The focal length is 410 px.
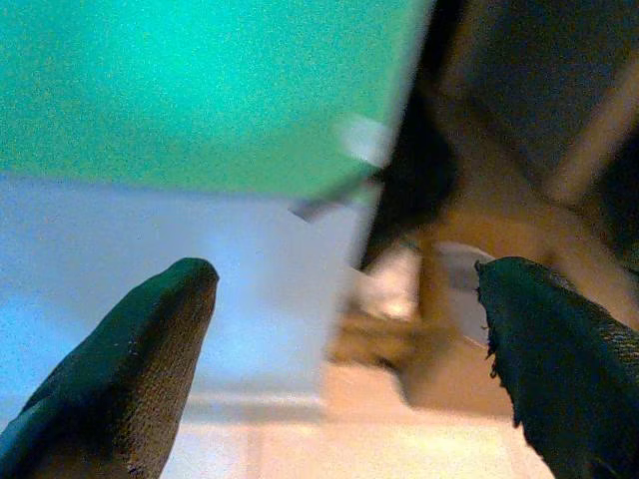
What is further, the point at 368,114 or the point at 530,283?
the point at 368,114

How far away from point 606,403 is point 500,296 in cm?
3.2

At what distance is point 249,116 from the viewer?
37.3cm

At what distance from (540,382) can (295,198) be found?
37.6 cm

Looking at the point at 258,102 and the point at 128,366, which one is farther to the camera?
the point at 258,102

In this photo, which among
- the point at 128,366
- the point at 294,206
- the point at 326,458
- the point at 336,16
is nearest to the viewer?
the point at 128,366

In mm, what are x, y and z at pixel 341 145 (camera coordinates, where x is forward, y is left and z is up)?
(397, -22, 88)

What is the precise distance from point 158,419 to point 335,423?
0.827m

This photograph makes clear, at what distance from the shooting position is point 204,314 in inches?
3.53

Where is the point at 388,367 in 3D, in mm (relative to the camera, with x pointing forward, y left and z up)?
(905, -154, -297)

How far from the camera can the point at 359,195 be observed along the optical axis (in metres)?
0.443

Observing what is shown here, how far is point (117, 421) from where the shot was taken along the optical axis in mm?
56

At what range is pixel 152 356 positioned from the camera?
64 mm

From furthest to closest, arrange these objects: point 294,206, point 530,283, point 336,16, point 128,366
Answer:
1. point 294,206
2. point 336,16
3. point 530,283
4. point 128,366

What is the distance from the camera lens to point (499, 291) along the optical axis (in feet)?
0.298

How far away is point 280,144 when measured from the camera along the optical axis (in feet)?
1.291

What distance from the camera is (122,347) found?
0.201 ft

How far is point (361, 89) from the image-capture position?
1.184ft

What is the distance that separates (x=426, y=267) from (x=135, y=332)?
83.8cm

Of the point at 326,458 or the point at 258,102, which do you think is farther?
the point at 326,458

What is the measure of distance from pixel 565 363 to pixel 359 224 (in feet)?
1.317

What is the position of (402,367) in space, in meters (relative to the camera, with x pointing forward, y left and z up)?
(0.883, -0.181, -0.290)

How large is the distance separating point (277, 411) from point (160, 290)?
78.5cm
